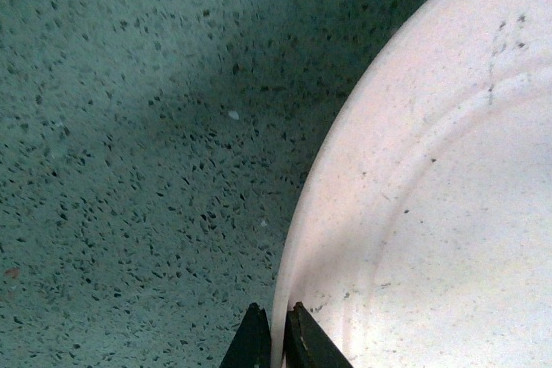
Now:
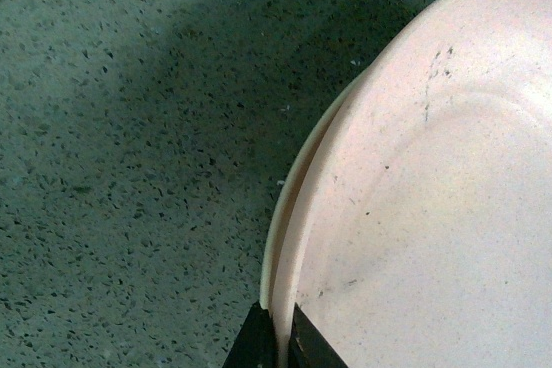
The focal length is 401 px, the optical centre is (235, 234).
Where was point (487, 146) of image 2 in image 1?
out of view
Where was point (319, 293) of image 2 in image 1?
moved
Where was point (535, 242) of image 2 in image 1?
out of view
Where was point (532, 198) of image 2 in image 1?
out of view
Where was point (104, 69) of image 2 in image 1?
out of view
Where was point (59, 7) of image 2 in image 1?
out of view
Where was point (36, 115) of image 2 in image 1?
out of view
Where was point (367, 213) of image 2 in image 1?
moved
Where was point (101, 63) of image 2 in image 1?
out of view
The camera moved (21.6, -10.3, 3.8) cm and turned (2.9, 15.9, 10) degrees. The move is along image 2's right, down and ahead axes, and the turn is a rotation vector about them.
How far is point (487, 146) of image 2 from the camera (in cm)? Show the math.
Match in image 1: out of view, so can't triangulate
Depth by eye: about 14.4 cm
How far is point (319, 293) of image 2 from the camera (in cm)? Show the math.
Match in image 1: it moved, so can't triangulate
Depth by eye: about 12.0 cm
